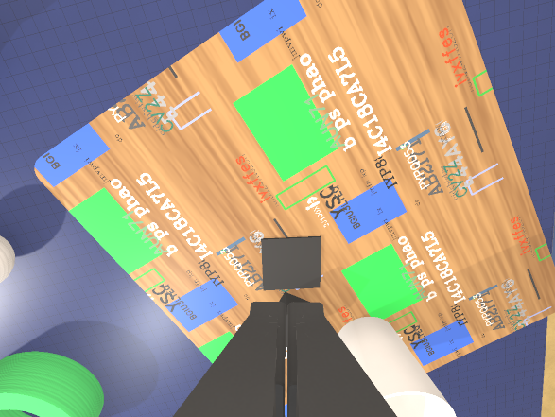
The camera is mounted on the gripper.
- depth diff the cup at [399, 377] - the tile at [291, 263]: -53 millimeters
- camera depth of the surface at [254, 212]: 313 millimeters
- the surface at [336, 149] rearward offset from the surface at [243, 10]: 40 millimeters
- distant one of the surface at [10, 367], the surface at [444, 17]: The surface at [10, 367]
